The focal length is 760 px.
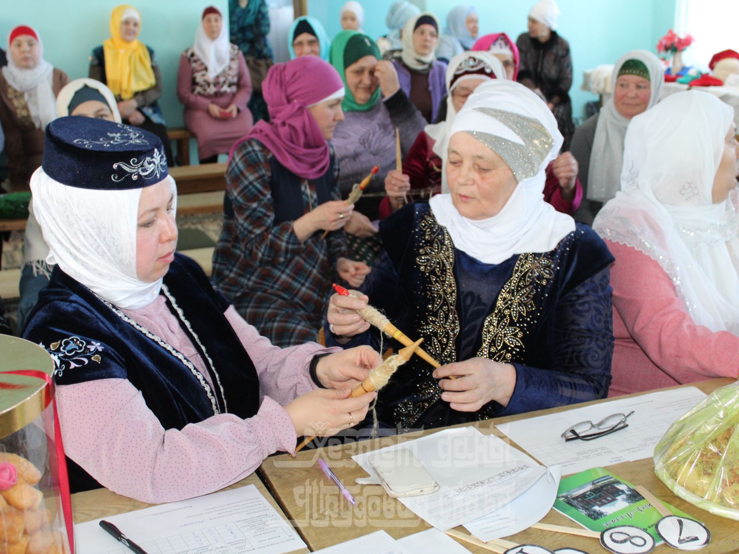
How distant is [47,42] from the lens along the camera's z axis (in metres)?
5.97

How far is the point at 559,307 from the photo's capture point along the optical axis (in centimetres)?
187

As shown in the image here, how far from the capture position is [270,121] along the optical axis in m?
3.20

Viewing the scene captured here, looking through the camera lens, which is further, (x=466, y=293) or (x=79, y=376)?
(x=466, y=293)

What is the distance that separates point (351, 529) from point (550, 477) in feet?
1.17

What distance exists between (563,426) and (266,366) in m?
0.69

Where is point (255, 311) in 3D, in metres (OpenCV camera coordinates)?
(-0.42, 0.13, 2.79)

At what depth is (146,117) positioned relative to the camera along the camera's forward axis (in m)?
6.23

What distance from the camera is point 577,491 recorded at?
4.17 ft

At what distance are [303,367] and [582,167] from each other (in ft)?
8.59

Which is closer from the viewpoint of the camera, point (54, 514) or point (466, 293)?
point (54, 514)

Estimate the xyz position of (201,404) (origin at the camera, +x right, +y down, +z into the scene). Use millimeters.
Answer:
(-345, 261, 1548)

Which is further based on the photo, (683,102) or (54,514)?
(683,102)

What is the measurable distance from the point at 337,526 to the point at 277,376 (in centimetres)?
61

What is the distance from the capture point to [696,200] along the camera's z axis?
2219 mm

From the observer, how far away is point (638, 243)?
2.05 meters

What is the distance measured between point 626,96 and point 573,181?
921 mm

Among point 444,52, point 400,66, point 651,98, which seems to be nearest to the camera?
point 651,98

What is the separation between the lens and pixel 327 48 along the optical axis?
24.5 feet

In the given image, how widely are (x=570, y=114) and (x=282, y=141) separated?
405 cm

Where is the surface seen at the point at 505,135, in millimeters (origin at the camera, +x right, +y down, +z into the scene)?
(348, -360, 1932)

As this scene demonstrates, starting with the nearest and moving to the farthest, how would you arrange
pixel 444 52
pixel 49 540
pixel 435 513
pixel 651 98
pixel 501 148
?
pixel 49 540 → pixel 435 513 → pixel 501 148 → pixel 651 98 → pixel 444 52

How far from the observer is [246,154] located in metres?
2.90
